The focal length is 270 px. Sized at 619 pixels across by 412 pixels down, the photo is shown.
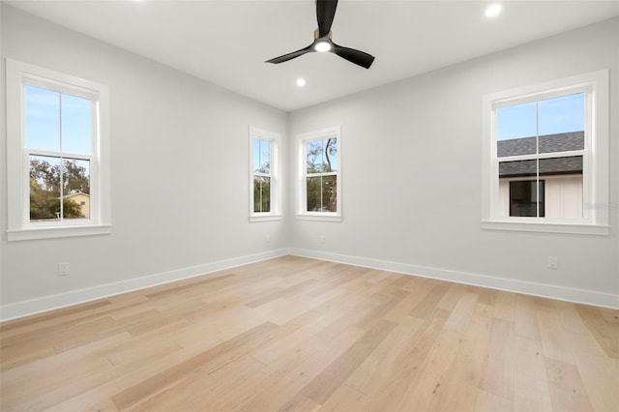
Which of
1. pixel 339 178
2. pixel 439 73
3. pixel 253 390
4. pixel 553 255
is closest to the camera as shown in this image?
pixel 253 390

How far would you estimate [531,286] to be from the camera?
3.07 meters

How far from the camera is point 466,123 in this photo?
11.5ft

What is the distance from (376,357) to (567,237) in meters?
2.64

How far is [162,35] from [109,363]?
3.15 meters

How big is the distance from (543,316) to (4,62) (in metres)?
5.47

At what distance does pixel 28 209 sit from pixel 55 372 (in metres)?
1.80

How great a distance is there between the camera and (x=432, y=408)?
140 cm

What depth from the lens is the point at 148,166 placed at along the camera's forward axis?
11.1 ft

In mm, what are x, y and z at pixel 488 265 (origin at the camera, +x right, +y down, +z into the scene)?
(2233, 740, 3348)

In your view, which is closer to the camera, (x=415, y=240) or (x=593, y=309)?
(x=593, y=309)

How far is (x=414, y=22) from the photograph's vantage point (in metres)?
2.74

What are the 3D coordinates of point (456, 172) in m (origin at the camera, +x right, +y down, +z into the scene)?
(1.95, -0.44, 3.58)

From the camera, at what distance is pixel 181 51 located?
10.7 feet

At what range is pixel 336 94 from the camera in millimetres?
4566

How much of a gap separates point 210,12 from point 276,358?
10.2 feet

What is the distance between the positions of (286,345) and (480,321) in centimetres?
175

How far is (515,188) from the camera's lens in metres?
3.30

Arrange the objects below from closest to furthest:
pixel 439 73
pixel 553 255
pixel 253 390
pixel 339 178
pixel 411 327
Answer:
1. pixel 253 390
2. pixel 411 327
3. pixel 553 255
4. pixel 439 73
5. pixel 339 178

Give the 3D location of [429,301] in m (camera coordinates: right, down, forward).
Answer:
(1.30, 1.03, 2.89)

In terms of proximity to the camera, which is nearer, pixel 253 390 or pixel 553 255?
pixel 253 390

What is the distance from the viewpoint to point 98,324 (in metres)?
2.36

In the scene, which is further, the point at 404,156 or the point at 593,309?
the point at 404,156
